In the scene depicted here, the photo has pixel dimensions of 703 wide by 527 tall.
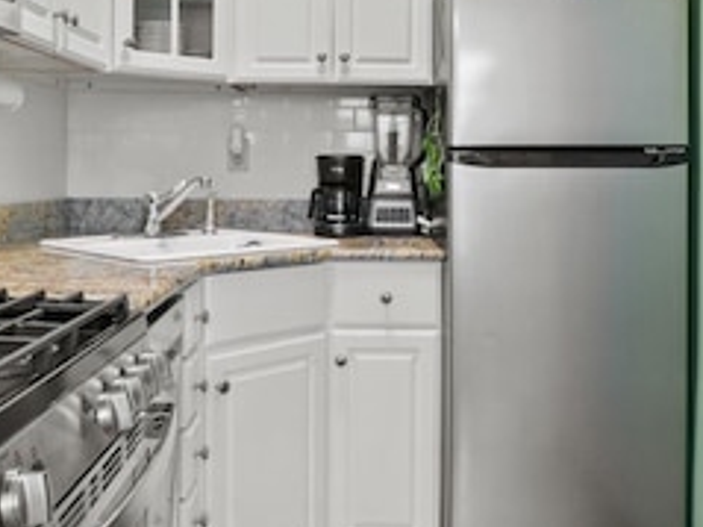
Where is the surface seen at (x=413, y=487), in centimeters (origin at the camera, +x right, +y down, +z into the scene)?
(17, 60, 265)

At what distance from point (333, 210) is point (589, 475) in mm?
1062

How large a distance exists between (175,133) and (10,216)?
70 cm

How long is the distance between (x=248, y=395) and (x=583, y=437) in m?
0.86

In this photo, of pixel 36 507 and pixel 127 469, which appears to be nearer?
pixel 36 507

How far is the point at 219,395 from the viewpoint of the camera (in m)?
2.30

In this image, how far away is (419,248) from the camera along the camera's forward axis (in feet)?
8.54

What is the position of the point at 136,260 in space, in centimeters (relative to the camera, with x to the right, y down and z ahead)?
(-51, -1, 221)

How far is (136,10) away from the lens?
2650 mm

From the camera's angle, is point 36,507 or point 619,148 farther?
point 619,148

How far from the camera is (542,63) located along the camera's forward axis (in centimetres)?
237

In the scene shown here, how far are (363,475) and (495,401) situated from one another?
447mm

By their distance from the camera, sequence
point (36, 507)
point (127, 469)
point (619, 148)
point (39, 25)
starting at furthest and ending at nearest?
point (619, 148), point (39, 25), point (127, 469), point (36, 507)

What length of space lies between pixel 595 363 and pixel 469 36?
89 centimetres

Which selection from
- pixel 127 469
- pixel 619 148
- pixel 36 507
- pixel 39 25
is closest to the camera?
pixel 36 507

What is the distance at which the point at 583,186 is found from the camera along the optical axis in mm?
2384

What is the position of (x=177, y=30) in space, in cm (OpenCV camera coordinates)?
(-52, -70, 272)

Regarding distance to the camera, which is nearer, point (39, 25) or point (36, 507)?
point (36, 507)

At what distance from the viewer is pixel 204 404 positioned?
226 centimetres

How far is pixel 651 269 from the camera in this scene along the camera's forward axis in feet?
7.91

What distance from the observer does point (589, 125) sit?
2374 millimetres

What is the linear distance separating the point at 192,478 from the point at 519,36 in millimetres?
1343

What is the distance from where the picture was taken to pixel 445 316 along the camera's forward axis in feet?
8.34
